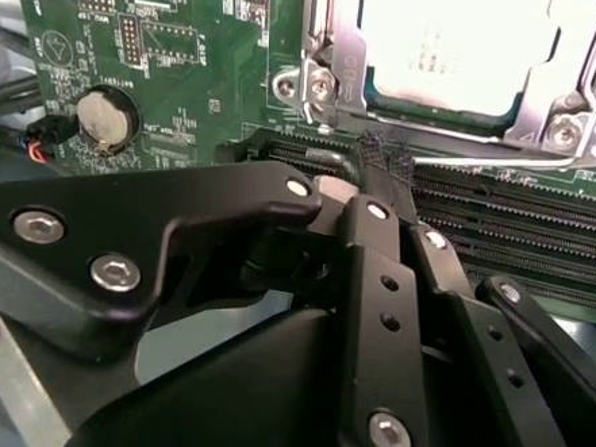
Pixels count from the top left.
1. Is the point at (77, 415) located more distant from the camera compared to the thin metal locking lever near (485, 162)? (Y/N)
N.
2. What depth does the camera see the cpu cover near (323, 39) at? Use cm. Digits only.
14.9
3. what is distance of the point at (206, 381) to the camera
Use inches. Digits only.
2.7
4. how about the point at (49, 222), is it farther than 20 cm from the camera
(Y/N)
N.
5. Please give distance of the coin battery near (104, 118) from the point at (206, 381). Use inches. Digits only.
5.7
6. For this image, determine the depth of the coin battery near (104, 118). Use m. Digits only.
0.190
